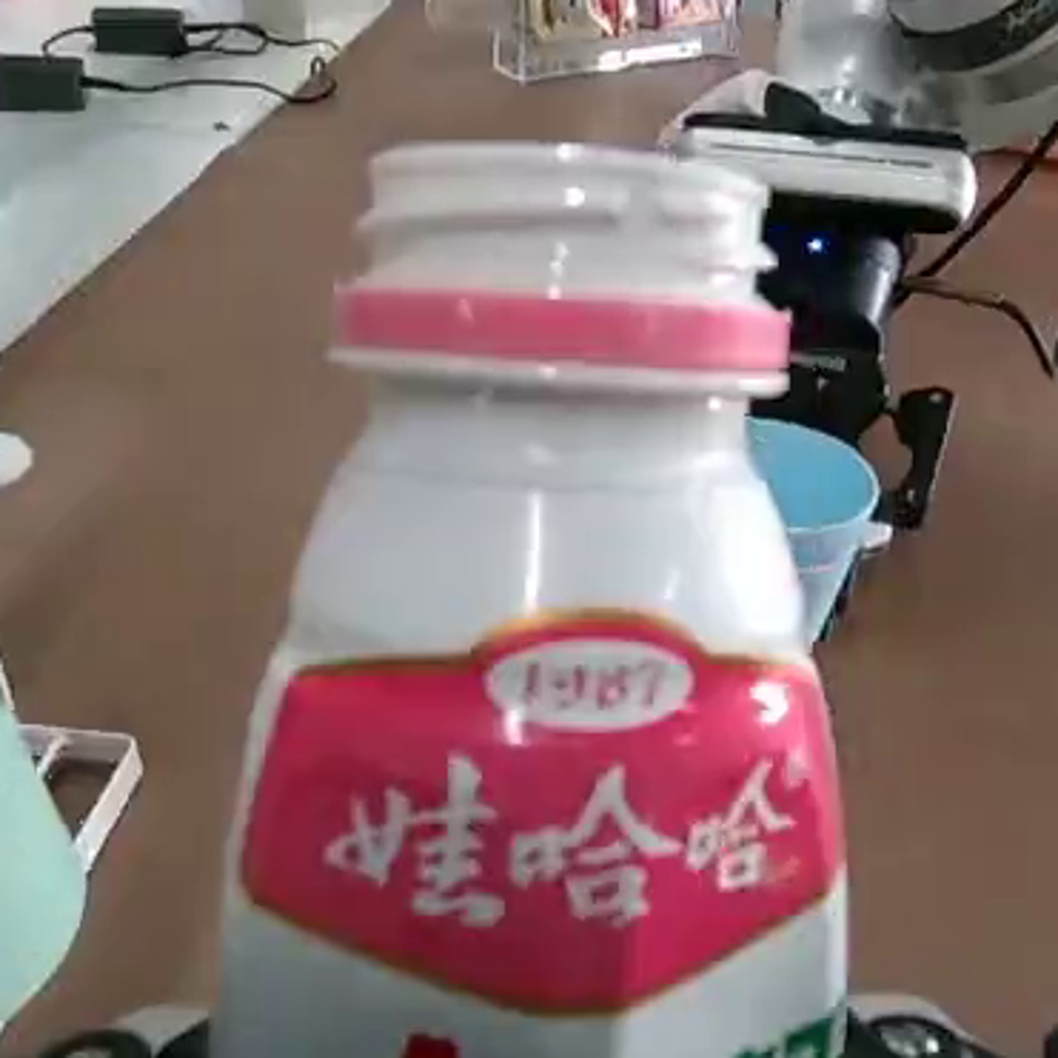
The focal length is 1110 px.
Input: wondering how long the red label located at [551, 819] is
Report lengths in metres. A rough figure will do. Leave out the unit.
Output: 0.04
